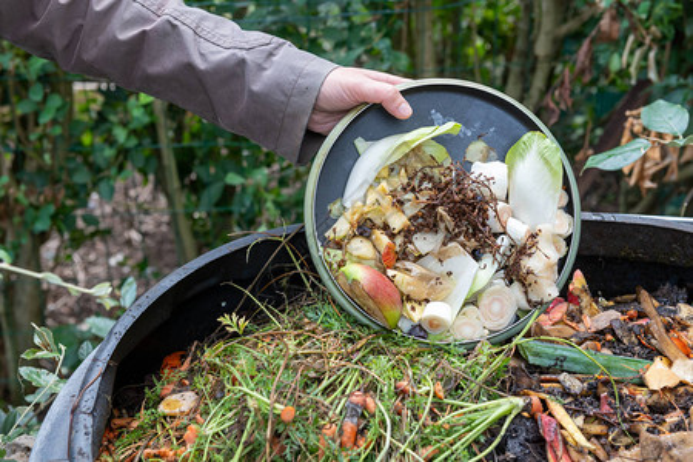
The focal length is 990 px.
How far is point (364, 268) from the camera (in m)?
0.84
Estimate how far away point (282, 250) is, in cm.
93.9
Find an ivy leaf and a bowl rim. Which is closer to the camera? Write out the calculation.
Ivy leaf: pixel (618, 156), depth ≈ 95.6 cm
Bowl rim: pixel (316, 245), depth ≈ 85.6 cm
Depths: 85.6 < 95.6
Closer to the camera: bowl rim
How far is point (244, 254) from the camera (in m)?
0.92
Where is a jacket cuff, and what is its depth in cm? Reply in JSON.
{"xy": [302, 110], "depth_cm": 89.6}
